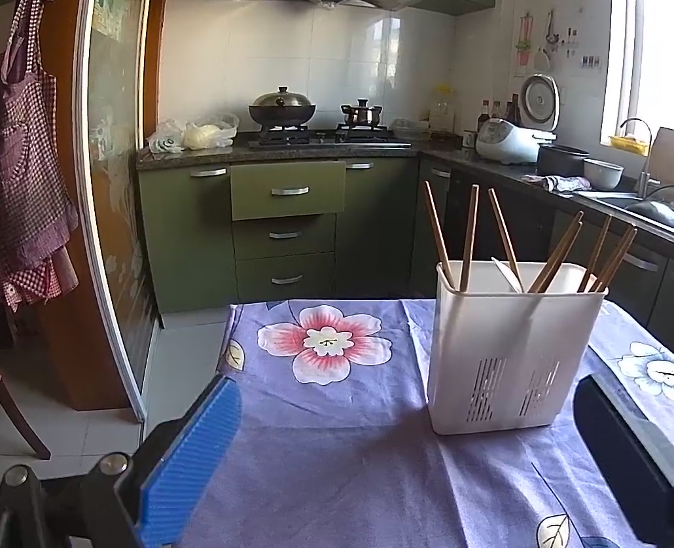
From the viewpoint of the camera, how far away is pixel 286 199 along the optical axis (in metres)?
1.633

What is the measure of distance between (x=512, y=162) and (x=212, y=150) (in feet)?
4.156

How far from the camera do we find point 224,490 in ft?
0.984

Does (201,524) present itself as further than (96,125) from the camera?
No

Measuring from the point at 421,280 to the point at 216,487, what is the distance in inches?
69.93

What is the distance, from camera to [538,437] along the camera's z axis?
13.36 inches

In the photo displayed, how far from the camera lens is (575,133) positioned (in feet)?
4.928

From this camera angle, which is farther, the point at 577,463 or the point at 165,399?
the point at 165,399

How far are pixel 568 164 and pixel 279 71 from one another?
1.566 metres

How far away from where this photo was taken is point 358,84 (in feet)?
7.058

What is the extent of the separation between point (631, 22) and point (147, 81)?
2.268 meters

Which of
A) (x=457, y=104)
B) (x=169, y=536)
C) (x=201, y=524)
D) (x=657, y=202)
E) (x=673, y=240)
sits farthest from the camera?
(x=457, y=104)

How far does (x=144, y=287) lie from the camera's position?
5.481ft

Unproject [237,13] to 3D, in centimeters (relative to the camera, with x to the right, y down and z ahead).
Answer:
(-60.0, -138.1, 180.3)

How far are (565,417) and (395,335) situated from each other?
242mm

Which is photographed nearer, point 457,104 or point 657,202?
point 657,202

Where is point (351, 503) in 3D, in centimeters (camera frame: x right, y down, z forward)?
(0.5, 18.7, 29.1)

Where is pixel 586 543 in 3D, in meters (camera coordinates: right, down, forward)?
(0.186, 0.220, 0.220)

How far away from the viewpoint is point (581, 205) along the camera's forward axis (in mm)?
933

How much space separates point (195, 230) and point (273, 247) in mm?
364

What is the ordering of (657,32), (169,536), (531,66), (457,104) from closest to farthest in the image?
(169,536), (657,32), (531,66), (457,104)

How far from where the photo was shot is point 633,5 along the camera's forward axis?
1103mm

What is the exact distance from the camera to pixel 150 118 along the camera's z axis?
5.817 ft
